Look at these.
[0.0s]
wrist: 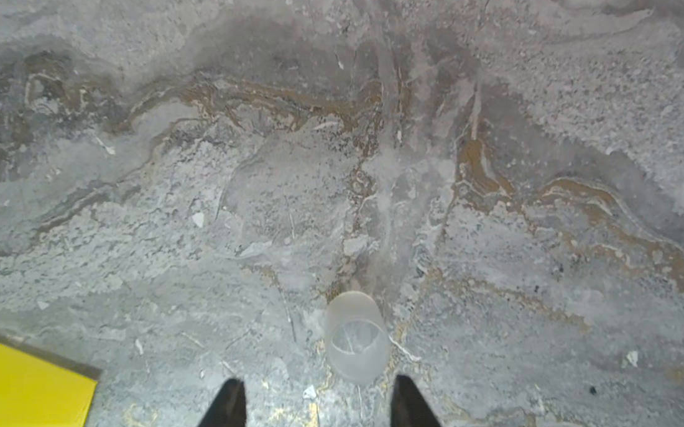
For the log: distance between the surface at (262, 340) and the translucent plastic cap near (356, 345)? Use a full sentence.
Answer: Going straight from the surface at (262, 340) to the translucent plastic cap near (356, 345) covers 1.6 inches.
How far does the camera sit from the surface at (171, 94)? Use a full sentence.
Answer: From the viewpoint of this photo, the surface at (171, 94) is 6.6 inches away.
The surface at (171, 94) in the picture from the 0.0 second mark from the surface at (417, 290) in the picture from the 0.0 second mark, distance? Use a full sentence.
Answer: The real-world distance between the surface at (171, 94) in the picture from the 0.0 second mark and the surface at (417, 290) in the picture from the 0.0 second mark is approximately 5.2 inches.
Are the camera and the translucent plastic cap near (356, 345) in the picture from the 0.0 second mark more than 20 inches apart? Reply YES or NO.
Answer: NO.
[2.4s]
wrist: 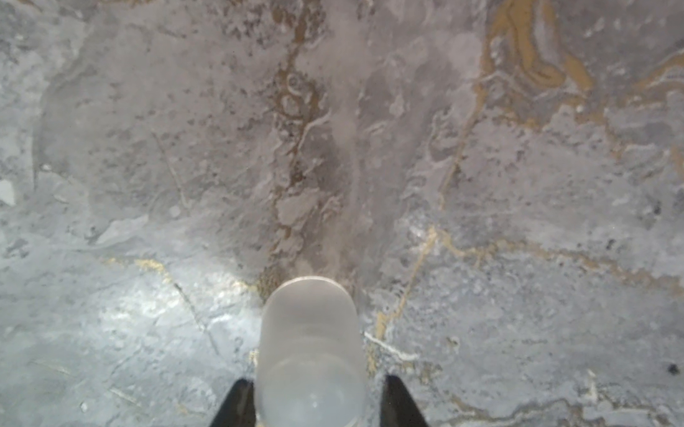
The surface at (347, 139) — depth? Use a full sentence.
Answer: The surface at (347, 139) has a depth from the camera of 3.7 inches.
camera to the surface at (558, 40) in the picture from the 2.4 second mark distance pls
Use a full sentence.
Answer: The surface at (558, 40) in the picture from the 2.4 second mark is at a depth of 3.5 inches.
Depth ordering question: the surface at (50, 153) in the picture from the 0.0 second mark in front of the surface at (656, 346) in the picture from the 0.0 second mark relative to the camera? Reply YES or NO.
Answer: YES.
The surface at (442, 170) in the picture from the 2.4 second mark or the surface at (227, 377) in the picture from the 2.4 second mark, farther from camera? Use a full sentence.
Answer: As for the surface at (442, 170) in the picture from the 2.4 second mark and the surface at (227, 377) in the picture from the 2.4 second mark, the farther away is the surface at (227, 377) in the picture from the 2.4 second mark.
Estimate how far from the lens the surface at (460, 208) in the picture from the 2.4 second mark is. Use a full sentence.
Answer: Seen from the camera, the surface at (460, 208) in the picture from the 2.4 second mark lies at a depth of 4.1 inches.
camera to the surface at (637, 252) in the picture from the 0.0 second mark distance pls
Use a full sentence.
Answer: The depth at the surface at (637, 252) in the picture from the 0.0 second mark is 7.6 inches.
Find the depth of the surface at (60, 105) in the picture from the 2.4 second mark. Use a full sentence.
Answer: From where the picture was taken, the surface at (60, 105) in the picture from the 2.4 second mark is about 3.3 inches away.
